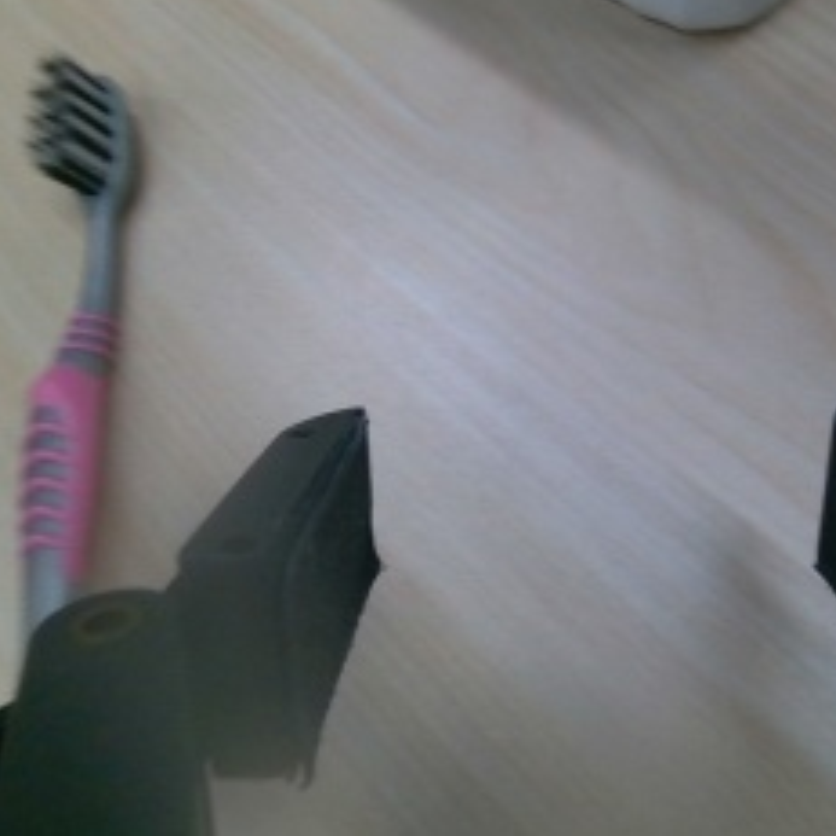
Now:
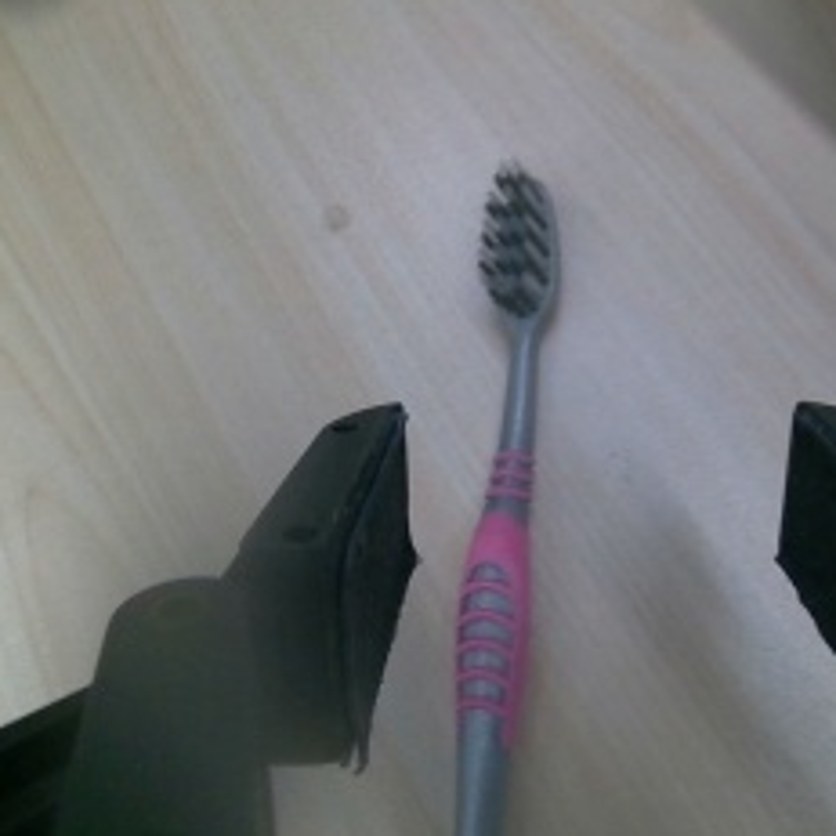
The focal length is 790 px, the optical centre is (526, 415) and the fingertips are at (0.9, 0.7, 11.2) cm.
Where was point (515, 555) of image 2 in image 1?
[83, 399]
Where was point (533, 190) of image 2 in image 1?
[87, 78]
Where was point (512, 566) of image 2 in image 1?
[77, 408]
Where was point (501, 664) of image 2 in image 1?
[67, 503]
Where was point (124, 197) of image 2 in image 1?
out of view
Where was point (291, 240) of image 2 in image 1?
out of view
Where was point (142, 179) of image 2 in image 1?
out of view
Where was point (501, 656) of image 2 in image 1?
[67, 496]
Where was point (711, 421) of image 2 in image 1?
[290, 258]
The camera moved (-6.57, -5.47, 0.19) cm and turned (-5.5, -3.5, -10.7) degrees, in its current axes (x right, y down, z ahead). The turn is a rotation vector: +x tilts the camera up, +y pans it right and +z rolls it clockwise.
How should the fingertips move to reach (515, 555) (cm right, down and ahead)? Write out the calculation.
In image 1: (83, 399)
Lens distortion: small
Corrected for the turn = (83, 399) rotated by (5.5, 3.5, 10.7) degrees = (157, 249)
Shift in x = 157 - 515 = -358 px
Pixels from centre = 157 - 526 = -369 px
Depth = (focal length · move right - pixels from centre · move ahead) / shift = (790 · (-6.57) - (-369) · 0.19) / (-358) = (-5190.3 - (-70.11)) / (-358) = -5120.19 / (-358) = 14.3 cm
Right of the camera = (x - centre x) · depth / focal length = (515 - 526) · 14.3 / 790 = -0.2 cm
Down from the camera = (y - centre y) · depth / focal length = (555 - 415) · 14.3 / 790 = 2.5 cm
Offset = (right, down, depth) - fingertips = (-0.2, 2.5, 14.3) - (0.9, 0.7, 11.2) = (-1.1, 1.8, 3.1) cm
Between the fingers? no
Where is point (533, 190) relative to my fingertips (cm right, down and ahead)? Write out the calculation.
In image 1: (87, 78)
Lens distortion: small
Corrected for the turn = (87, 78) rotated by (5.5, 3.5, 10.7) degrees = (205, -78)
Shift in x = 205 - 533 = -328 px
Pixels from centre = 205 - 526 = -321 px
Depth = (focal length · move right - pixels from centre · move ahead) / shift = (790 · (-6.57) - (-321) · 0.19) / (-328) = (-5190.3 - (-60.99)) / (-328) = -5129.31 / (-328) = 15.6 cm
Right of the camera = (x - centre x) · depth / focal length = (533 - 526) · 15.6 / 790 = 0.1 cm
Down from the camera = (y - centre y) · depth / focal length = (190 - 415) · 15.6 / 790 = -4.4 cm
Offset = (right, down, depth) - fingertips = (0.1, -4.4, 15.6) - (0.9, 0.7, 11.2) = (-0.8, -5.1, 4.4) cm
Between the fingers? no
